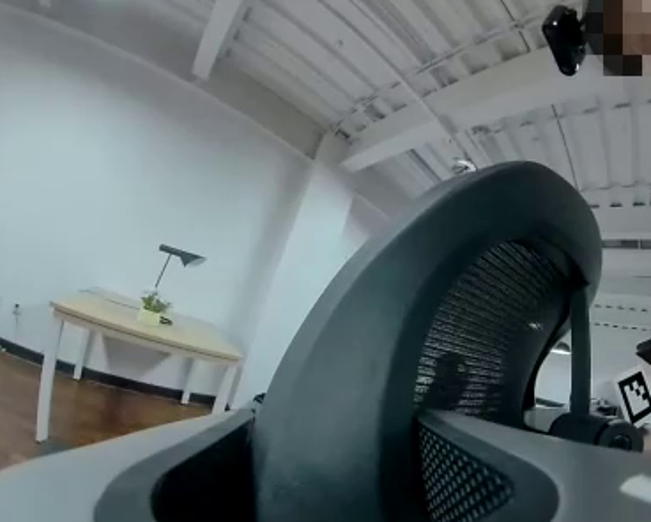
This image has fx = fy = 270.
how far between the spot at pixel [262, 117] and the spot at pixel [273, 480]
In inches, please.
106.9 in
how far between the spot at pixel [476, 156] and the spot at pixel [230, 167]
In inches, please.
89.4 in
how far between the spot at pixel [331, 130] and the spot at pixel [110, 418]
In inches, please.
120.3 in
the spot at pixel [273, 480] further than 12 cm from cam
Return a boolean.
false
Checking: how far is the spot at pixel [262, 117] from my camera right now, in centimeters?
232.0 cm
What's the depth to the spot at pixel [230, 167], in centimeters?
225.5 cm
